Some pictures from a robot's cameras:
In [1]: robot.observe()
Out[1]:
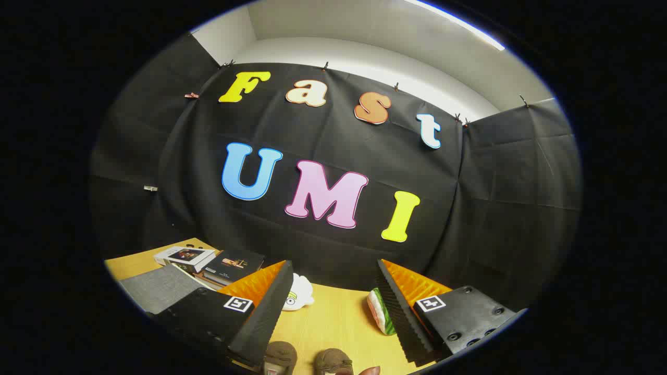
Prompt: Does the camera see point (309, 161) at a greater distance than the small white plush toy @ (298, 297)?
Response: Yes.

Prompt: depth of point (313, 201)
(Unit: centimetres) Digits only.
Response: 81.3

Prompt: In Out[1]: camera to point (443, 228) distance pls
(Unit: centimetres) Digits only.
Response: 92.4

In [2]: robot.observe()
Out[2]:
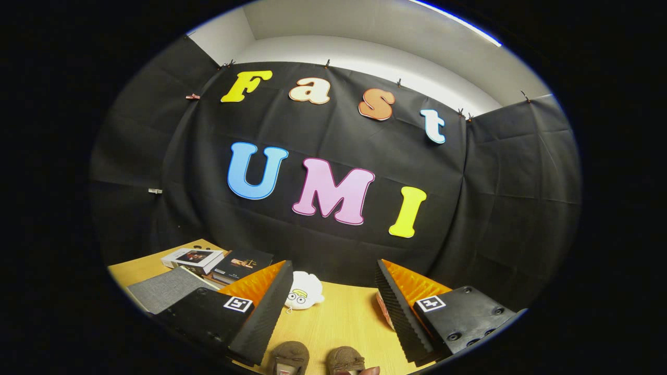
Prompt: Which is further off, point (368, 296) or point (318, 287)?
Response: point (368, 296)

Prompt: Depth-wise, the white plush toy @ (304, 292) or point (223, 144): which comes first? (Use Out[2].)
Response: white plush toy @ (304, 292)

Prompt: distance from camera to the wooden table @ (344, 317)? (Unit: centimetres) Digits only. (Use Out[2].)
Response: 44.5

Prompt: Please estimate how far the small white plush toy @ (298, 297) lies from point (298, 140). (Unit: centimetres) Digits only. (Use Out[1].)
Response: 78.1

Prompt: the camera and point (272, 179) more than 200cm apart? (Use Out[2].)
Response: No.

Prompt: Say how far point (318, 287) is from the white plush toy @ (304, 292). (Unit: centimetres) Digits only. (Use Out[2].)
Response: 7.0

